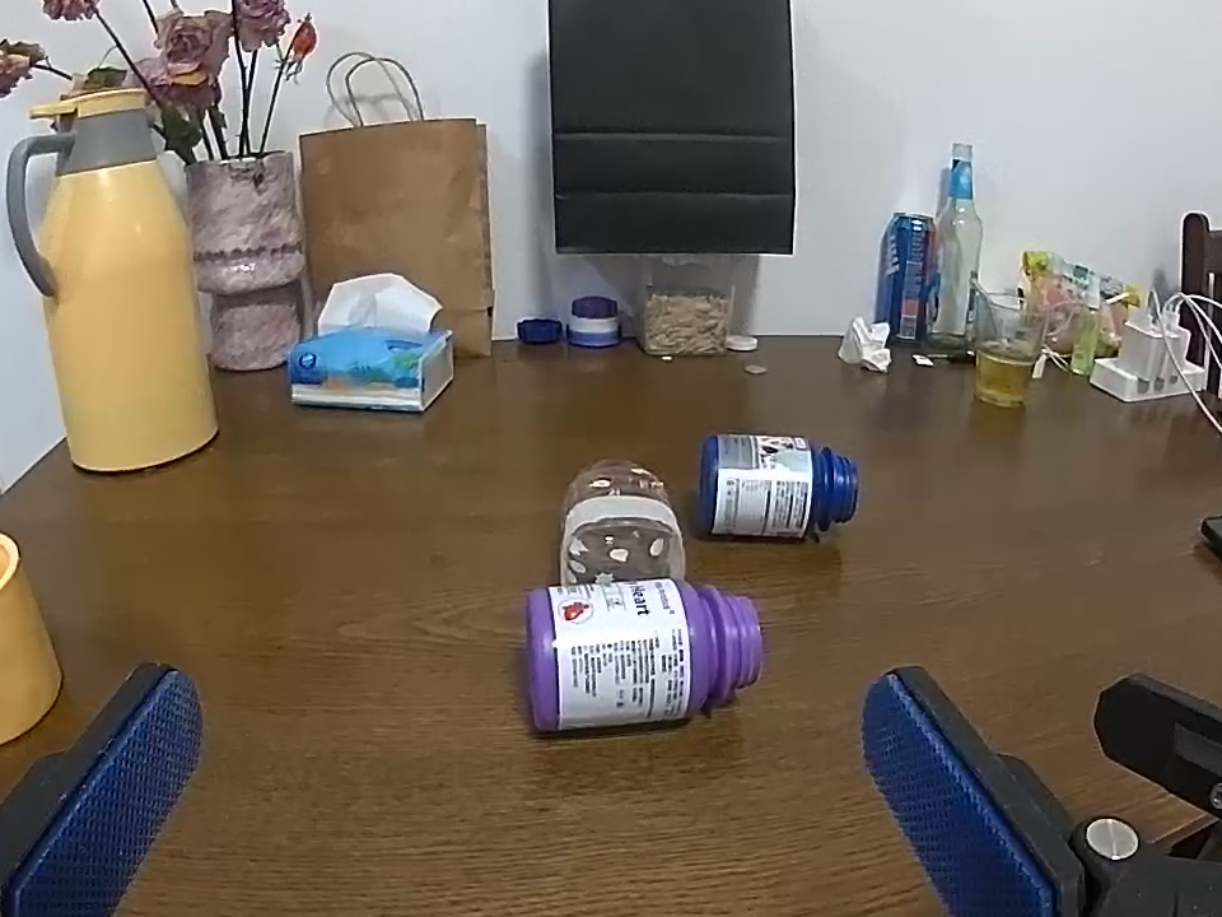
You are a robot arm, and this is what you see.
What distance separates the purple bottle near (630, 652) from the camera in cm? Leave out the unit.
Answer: 30.9
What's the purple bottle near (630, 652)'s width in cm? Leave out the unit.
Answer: 6.1
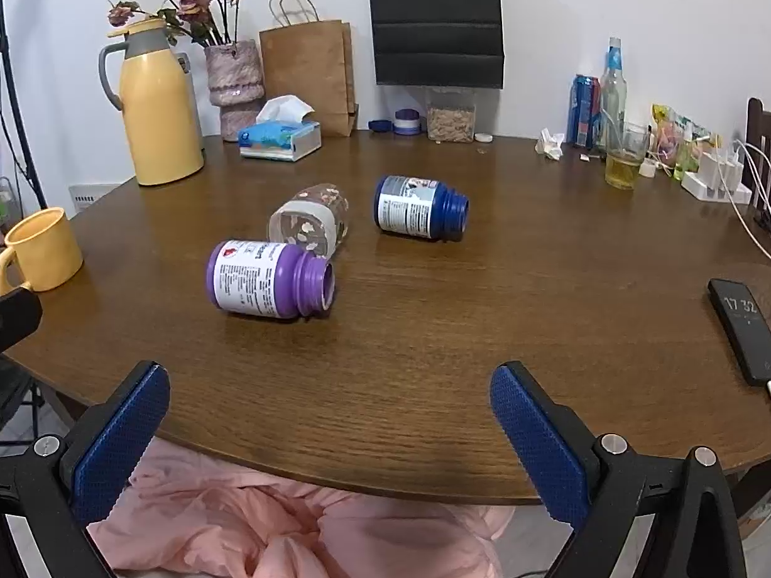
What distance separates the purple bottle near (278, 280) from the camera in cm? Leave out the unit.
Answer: 29.6
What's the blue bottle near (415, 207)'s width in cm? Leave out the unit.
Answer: 6.3
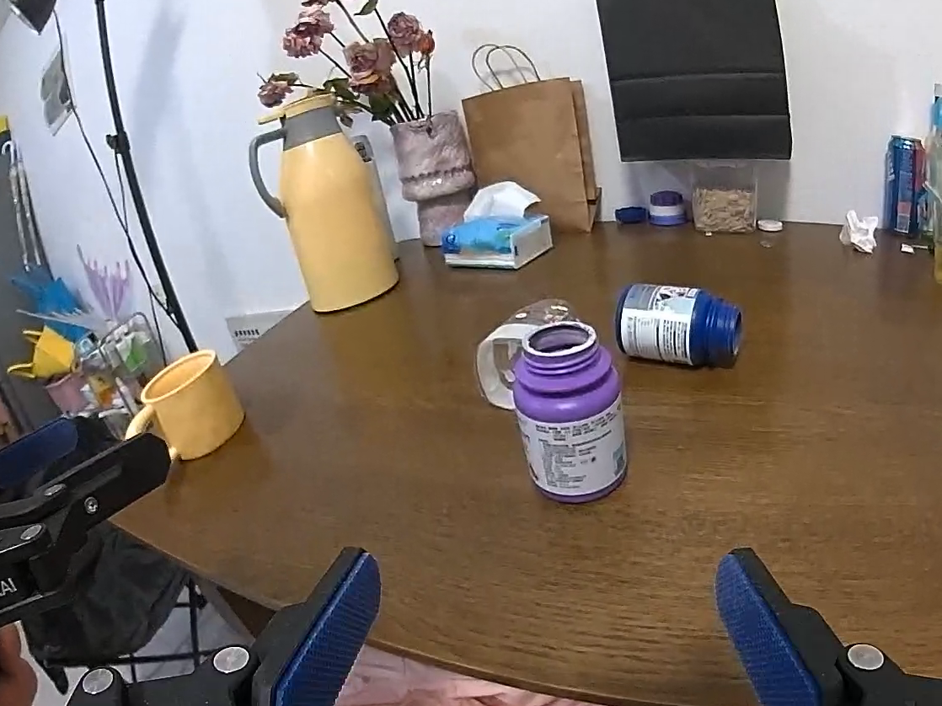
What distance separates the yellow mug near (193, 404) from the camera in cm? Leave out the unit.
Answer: 41.1
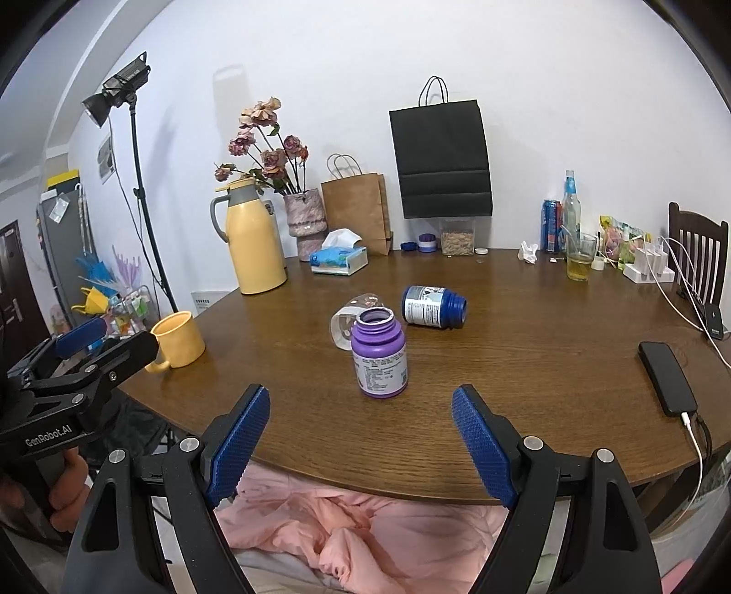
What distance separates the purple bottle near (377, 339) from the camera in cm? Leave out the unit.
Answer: 29.8
